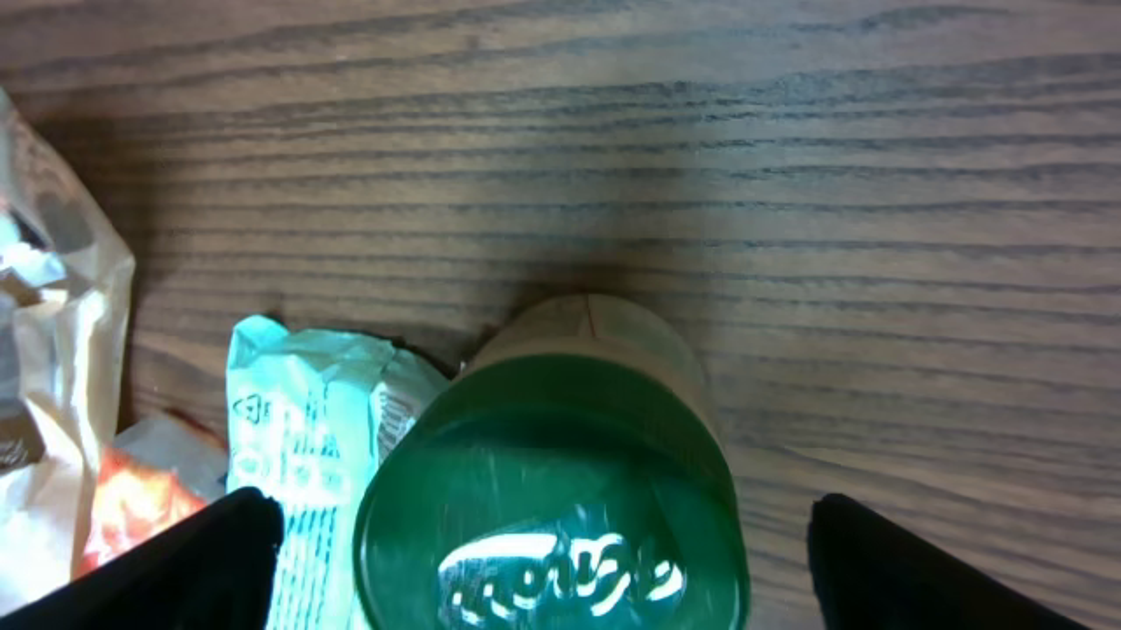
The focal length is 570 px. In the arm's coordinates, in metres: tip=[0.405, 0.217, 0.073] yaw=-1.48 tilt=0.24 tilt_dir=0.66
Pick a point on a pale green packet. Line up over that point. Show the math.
Pale green packet: pixel (328, 391)
Going straight down, the gripper lands at: (554, 520)
Gap right in the image ≈ -0.074 m
Gap up in the image ≈ -0.003 m
Image right, in the arm's axes = (cos(yaw), sin(yaw)) = (cos(-1.48), sin(-1.48)) = (0.091, -0.996)
Image up, in the arm's axes = (-sin(yaw), cos(yaw)) = (0.996, 0.091)
Move = gap right × image right + gap up × image up = -0.074 × (0.091, -0.996) + (-0.003) × (0.996, 0.091) = (-0.010, 0.073) m
New position = tip + move = (0.405, 0.217) + (-0.010, 0.073) = (0.395, 0.290) m
Distance to move = √((-0.010)² + 0.073²) = 0.074 m
Lined up to begin with (within 0.02 m)? 0.074 ≥ 0.02, so no
